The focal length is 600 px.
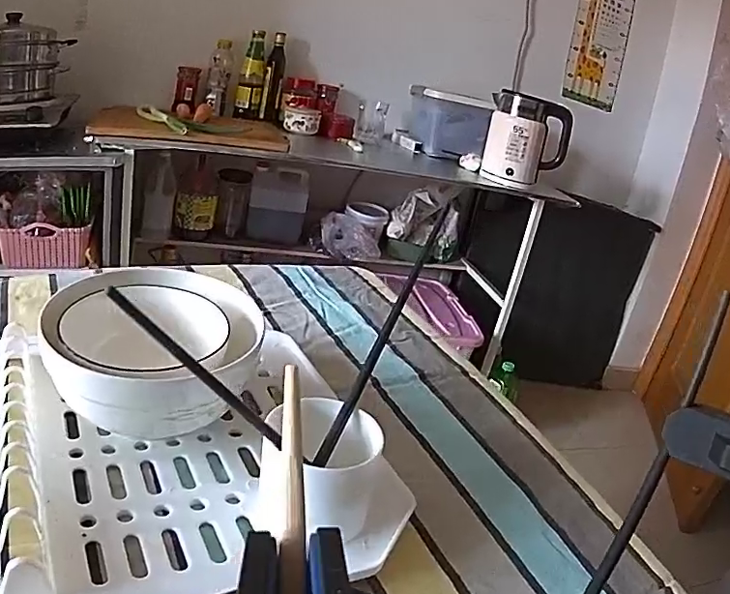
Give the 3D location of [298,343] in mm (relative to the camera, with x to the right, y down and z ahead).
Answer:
(-62, 43, 550)

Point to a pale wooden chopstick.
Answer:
[294,464]

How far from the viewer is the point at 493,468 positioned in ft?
1.450

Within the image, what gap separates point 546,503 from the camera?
16.40 inches

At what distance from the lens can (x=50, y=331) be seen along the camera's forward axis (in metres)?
0.348

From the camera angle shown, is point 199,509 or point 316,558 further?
point 199,509

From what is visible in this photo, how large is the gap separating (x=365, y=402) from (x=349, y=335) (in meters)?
0.115

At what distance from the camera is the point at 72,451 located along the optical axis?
13.78 inches

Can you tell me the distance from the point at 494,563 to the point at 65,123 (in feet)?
5.094

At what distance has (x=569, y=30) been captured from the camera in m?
1.772

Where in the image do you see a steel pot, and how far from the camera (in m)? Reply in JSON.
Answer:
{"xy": [14, 57], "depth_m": 1.100}

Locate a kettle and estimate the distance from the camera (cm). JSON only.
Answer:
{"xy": [521, 144], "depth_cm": 140.6}

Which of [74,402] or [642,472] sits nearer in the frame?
[74,402]

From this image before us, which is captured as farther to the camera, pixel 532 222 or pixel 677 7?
pixel 677 7

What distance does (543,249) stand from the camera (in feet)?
6.188

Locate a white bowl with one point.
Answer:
[144, 366]

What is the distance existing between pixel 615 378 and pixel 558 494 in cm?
195.8

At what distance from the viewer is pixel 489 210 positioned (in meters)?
1.815

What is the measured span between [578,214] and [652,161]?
0.456m

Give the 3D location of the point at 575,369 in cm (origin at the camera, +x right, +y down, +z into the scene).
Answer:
(79.4, 24.6, 212.5)

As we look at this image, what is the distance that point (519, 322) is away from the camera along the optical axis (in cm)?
198.7
